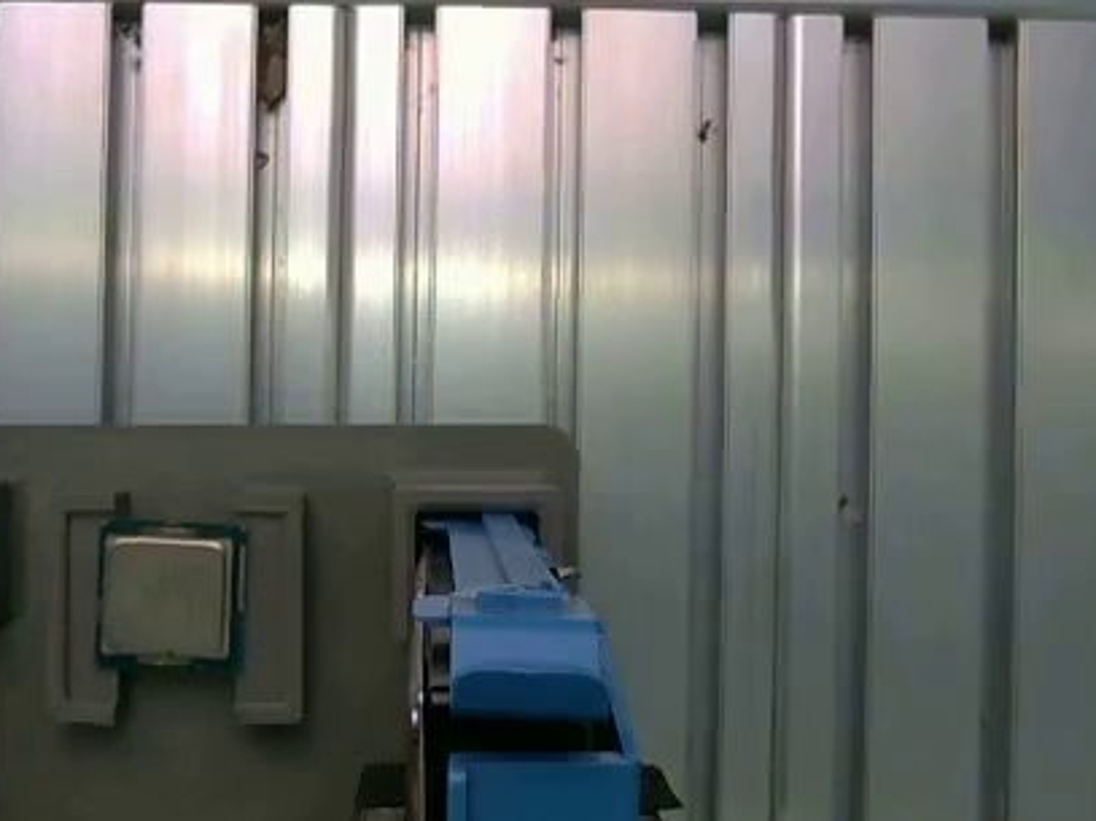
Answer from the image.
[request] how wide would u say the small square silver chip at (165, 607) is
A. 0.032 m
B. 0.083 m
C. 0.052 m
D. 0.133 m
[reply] A.
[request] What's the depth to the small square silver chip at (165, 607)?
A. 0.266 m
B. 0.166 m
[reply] A.
